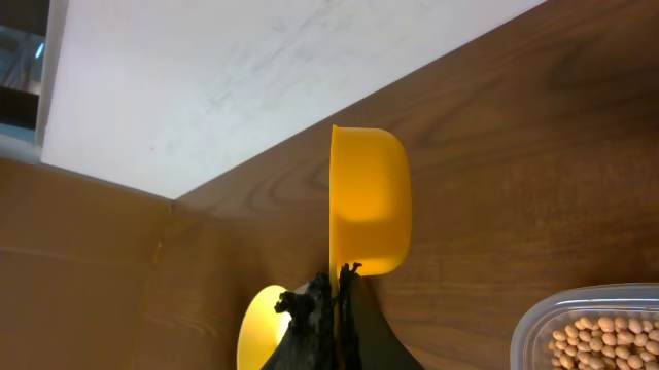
(1) farther from camera: the spot at <115, 310> or the scoop at pixel <372, 200>?
1. the spot at <115, 310>
2. the scoop at pixel <372, 200>
Solution: 1. the spot at <115, 310>
(2) Which sits in front relative to the camera, the spot at <98, 162> or the tub at pixel <535, 334>?
1. the tub at pixel <535, 334>
2. the spot at <98, 162>
Solution: 1. the tub at pixel <535, 334>
(3) How much distance separates the camera from the spot at <553, 315>?
1. 0.182 m
2. 0.126 m
3. 0.087 m
4. 0.060 m
Solution: 1. 0.182 m
(4) What's the depth of the spot at <261, 72> in this frame?
1. 0.453 m
2. 2.079 m
3. 0.970 m
Solution: 1. 0.453 m
(5) how far behind the spot at <570, 315>, depth-wise, is the spot at <453, 17>?
1. 0.029 m
2. 0.169 m
3. 0.052 m
4. 0.094 m
Solution: 2. 0.169 m
